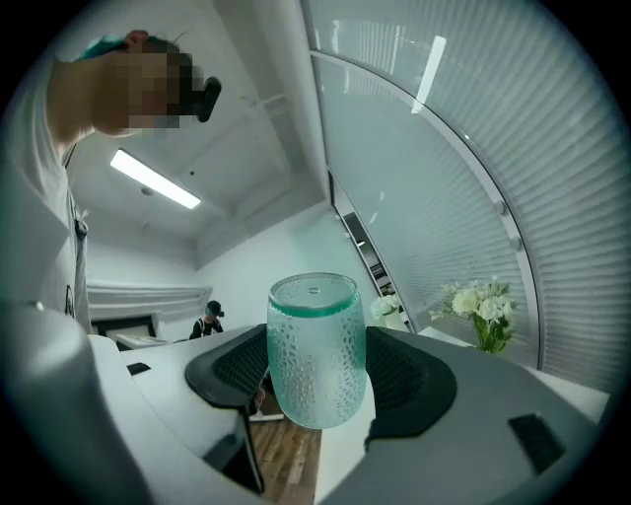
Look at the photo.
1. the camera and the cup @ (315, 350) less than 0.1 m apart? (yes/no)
Yes
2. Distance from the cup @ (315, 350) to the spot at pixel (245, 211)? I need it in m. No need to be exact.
Roughly 3.2 m in a straight line.
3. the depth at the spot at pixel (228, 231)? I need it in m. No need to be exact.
Roughly 2.8 m from the viewpoint.
